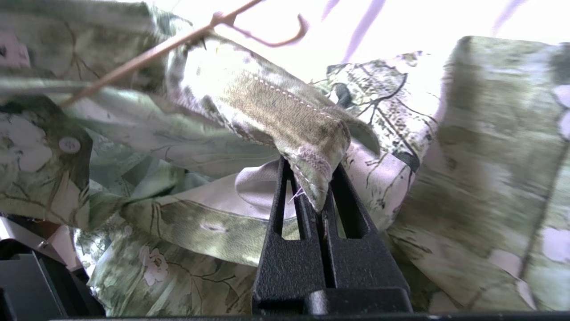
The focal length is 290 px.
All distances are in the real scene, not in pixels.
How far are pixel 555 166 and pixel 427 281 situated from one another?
0.326ft

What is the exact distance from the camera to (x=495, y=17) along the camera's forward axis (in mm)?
187

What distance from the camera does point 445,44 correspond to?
0.658ft

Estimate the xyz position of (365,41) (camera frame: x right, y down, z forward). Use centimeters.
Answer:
(6.4, -9.8, 23.2)

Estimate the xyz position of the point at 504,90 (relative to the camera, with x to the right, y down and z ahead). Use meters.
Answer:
(0.136, -0.045, 0.177)

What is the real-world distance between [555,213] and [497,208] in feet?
0.088

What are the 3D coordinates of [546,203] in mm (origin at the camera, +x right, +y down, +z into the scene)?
(147, 23, 160)

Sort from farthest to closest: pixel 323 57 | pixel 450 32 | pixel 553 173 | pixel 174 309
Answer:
1. pixel 174 309
2. pixel 323 57
3. pixel 450 32
4. pixel 553 173

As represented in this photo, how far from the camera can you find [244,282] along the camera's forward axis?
0.248m

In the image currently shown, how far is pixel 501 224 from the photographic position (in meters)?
0.169

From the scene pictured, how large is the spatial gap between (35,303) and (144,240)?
21.5 centimetres

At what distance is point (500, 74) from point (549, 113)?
0.117ft

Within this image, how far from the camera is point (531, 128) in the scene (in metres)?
0.169

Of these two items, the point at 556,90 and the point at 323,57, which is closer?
the point at 556,90

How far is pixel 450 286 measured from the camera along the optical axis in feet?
0.560

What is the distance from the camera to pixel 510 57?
0.179m

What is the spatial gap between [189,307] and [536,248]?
0.279 meters

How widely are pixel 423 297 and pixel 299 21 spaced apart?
242 millimetres

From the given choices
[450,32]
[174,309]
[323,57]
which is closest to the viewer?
[450,32]

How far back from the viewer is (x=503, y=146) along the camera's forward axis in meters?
0.169

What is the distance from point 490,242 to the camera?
0.168 metres

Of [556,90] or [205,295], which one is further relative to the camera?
[205,295]

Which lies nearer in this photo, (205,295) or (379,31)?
(379,31)
